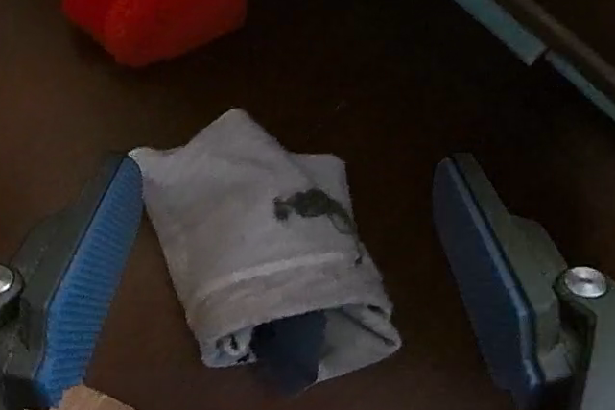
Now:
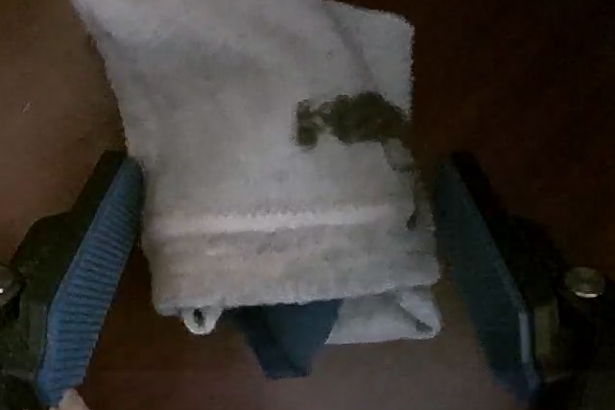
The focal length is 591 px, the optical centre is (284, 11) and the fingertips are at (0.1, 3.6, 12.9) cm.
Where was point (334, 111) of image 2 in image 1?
[295, 200]
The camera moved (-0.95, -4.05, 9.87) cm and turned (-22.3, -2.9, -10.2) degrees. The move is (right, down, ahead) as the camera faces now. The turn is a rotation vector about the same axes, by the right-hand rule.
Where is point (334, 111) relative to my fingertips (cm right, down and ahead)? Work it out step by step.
Same point in image 1: (295, 200)
Lens distortion: small
With the camera's turn undone = (295, 200) rotated by (22.3, 2.9, 10.2) degrees = (312, -33)
Disparity in y = -33 - 111 = -144 px
Pixels from centre = -33 - 11 = -44 px
Depth = (focal length * move down - pixels from centre * move ahead) / disparity = (591 * (-4.05) - (-44) * 9.87) / (-144) = (-2393.55 - (-434.28)) / (-144) = -1959.27 / (-144) = 13.6 cm
Right of the camera = (x - centre x) * depth / focal length = (334 - 284) * 13.6 / 591 = 1.2 cm
Down from the camera = (y - centre y) * depth / focal length = (111 - 11) * 13.6 / 591 = 2.3 cm
From the fingertips = (right, down, depth) - fingertips = (1.2, 2.3, 13.6) - (0.1, 3.6, 12.9) = (1.1, -1.3, 0.7) cm
If I closed now, would that point be between the fingertips? maybe
